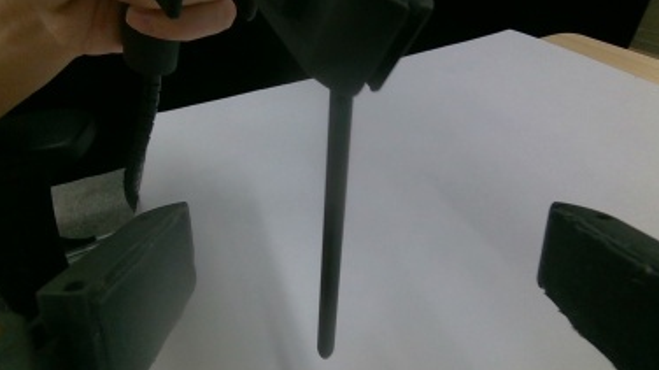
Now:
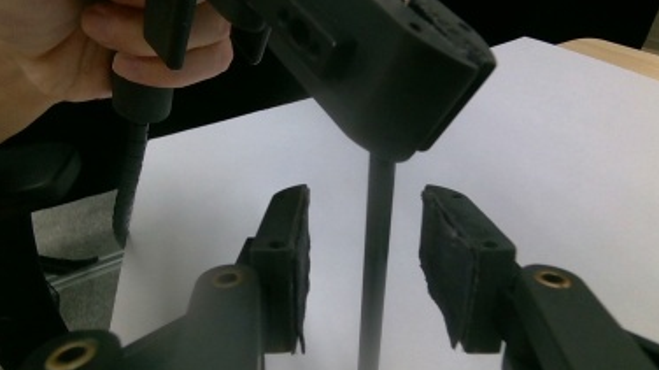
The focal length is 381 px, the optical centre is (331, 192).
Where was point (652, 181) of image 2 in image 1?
[605, 156]
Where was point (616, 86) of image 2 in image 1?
[585, 76]
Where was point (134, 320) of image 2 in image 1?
hidden
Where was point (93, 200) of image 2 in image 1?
[92, 182]
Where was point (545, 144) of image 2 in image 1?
[517, 124]
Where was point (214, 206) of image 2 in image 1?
[217, 171]
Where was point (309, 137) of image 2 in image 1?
[305, 114]
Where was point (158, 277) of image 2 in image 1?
hidden
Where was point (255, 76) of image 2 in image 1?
[254, 62]
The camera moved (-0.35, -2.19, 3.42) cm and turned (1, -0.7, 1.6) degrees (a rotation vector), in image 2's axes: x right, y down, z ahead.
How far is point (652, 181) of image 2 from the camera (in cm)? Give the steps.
Same point in image 1: (605, 156)
Lens distortion: small
Corrected for the turn = (605, 156) rotated by (-1, 0.7, -1.6) degrees = (611, 155)
Parallax in x = 611 − 652 = -41 px
Pixels from centre = 611 − 331 = 280 px
Depth = (focal length × move right − pixels from centre × move ahead) / parallax = (381 × (-0.35) − 280 × 3.42) / (-41) = (-133.35 − 957.6) / (-41) = -1090.95 / (-41) = 26.6 cm
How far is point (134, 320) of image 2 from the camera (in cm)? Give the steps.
Same point in image 1: hidden, so can't triangulate
Estimated depth ≈ 24.0 cm
